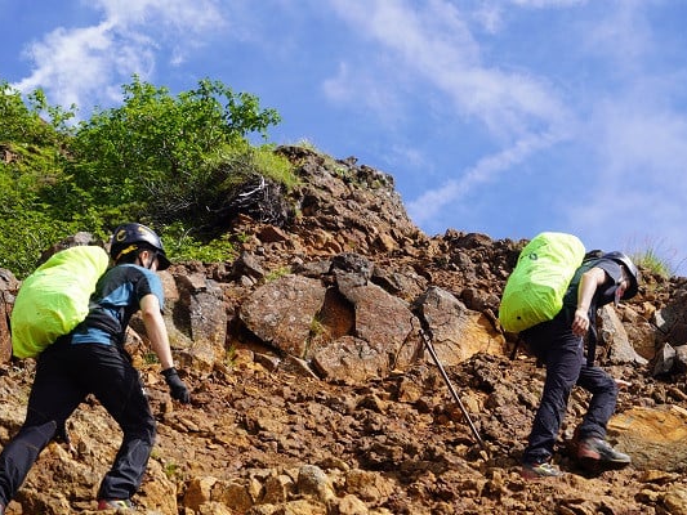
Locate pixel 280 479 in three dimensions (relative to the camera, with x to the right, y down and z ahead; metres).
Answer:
(-0.37, 1.32, 5.34)

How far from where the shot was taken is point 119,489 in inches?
185

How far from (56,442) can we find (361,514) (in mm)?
1907

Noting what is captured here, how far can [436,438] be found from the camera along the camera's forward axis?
22.7ft

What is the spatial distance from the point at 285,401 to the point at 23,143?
16030 millimetres

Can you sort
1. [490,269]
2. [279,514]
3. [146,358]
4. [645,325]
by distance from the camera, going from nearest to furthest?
[279,514] < [146,358] < [645,325] < [490,269]

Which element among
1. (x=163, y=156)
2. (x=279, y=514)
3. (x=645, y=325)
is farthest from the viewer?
(x=163, y=156)

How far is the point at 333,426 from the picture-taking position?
7047 millimetres

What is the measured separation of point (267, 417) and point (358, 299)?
8.53ft

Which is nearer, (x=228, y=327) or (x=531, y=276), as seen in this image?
(x=531, y=276)

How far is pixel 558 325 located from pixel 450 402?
159 centimetres

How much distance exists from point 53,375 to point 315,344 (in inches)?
170

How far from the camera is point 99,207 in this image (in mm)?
15579

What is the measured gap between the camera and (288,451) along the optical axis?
6.62m

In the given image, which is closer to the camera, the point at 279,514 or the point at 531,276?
the point at 279,514

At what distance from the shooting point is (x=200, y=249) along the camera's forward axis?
12548mm

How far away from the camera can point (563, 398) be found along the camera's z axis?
6091mm

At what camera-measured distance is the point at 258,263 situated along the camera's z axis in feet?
36.2

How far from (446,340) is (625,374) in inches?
70.2

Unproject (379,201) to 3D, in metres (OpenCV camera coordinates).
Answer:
(0.66, -1.02, 16.47)

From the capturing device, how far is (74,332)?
4979mm

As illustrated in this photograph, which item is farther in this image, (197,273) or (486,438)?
(197,273)

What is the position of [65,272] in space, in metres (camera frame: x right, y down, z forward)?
(-1.60, 0.09, 5.17)
